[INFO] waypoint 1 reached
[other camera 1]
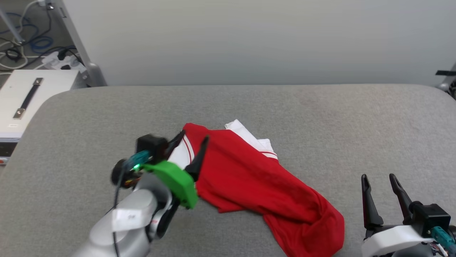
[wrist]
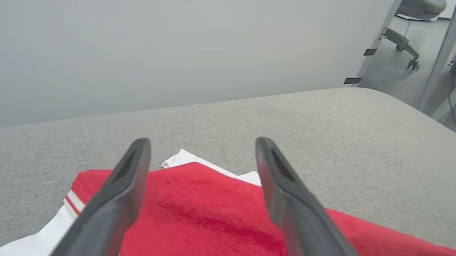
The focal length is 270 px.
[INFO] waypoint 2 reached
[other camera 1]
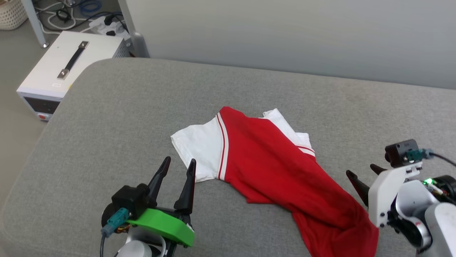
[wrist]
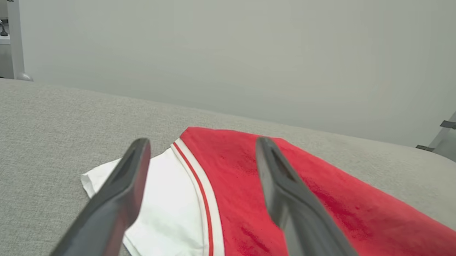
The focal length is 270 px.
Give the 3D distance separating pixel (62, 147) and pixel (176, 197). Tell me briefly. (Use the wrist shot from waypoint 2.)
Around 0.14 m, point to point.
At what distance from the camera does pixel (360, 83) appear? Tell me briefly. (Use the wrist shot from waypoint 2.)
About 0.74 m.
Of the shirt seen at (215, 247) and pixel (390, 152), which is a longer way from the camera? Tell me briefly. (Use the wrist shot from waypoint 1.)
Farther: pixel (390, 152)
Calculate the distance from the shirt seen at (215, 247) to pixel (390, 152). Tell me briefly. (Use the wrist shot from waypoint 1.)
Looks like 0.34 m.
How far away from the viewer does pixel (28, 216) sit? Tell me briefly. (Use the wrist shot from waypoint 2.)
Roughly 0.20 m from the viewpoint.
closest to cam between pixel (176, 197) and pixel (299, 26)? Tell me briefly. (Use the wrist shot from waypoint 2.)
Pixel (176, 197) is nearer the lens.
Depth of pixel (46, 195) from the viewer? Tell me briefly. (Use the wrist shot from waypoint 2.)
0.22 m.
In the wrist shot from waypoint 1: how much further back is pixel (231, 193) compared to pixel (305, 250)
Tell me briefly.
Around 0.15 m, I think.
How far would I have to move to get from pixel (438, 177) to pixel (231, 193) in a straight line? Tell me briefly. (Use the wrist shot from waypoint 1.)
It comes to 0.35 m.
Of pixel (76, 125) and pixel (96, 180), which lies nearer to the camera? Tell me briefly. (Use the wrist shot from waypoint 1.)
It looks like pixel (96, 180) is nearer.
